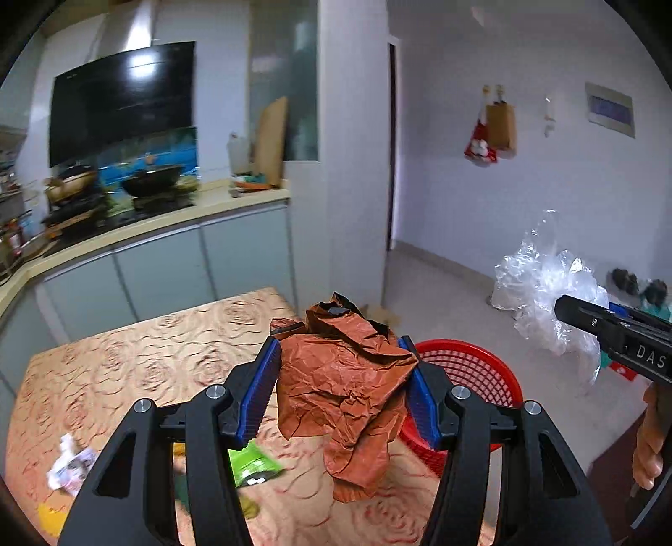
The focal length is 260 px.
Operator: I want to know how far the spot at pixel (492,203) is from the camera. Use centimeters. No need to be exact. Digits only.
Robot: 159
Operator: Depth of the spot at pixel (189,232) from the viewer (centimeters)? No need to be exact. Digits only.
Robot: 84
Operator: closest to cam between the spot at pixel (247,253) and the spot at pixel (459,161)?
Robot: spot at pixel (247,253)
